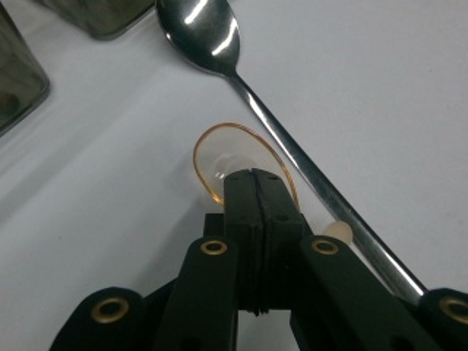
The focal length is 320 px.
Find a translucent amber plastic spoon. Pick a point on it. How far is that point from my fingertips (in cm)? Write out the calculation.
Where the fingertips would meet: at (249, 193), depth ≈ 11.2 cm
Translucent amber plastic spoon: at (233, 157), depth ≈ 11.1 cm
Ahead = object depth - fingertip depth = 11.1 - 11.2 = -0.1 cm
Right of the fingertips ≈ -0.6 cm
Down from the fingertips ≈ -1.3 cm
Total distance = sqrt(ahead^2 + right^2 + down^2) = sqrt((-0.1)^2 + (-0.6)^2 + (-1.3)^2) = 1.4 cm
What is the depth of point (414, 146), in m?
0.129
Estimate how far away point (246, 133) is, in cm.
13.1
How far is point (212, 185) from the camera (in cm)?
11.7
